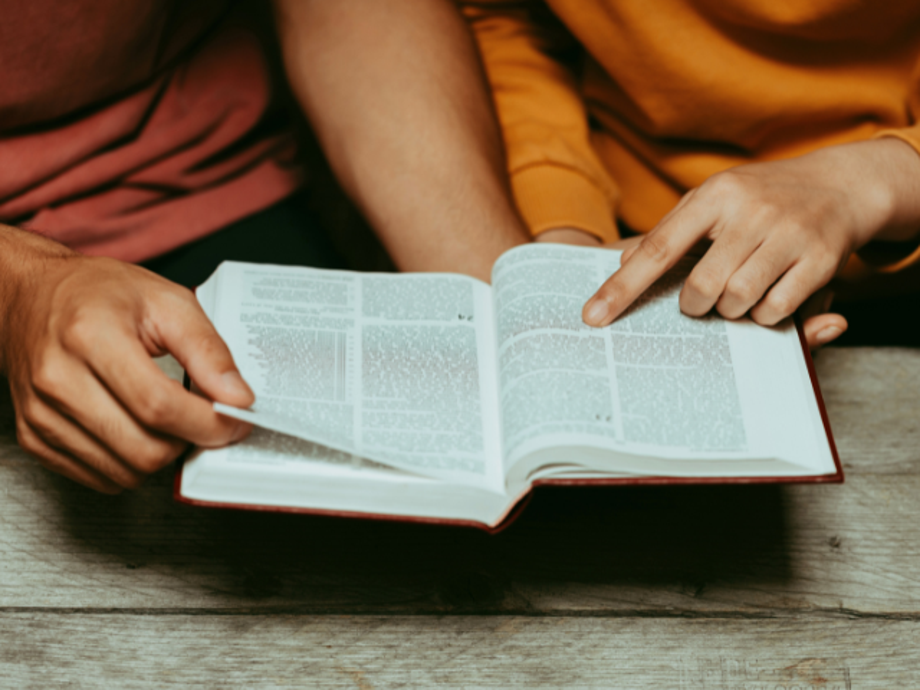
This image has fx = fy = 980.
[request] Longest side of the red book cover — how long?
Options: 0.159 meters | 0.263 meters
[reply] 0.263 meters
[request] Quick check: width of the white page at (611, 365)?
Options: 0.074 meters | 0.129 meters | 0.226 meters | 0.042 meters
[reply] 0.129 meters
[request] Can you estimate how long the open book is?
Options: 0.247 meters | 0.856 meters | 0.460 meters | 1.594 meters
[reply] 0.247 meters
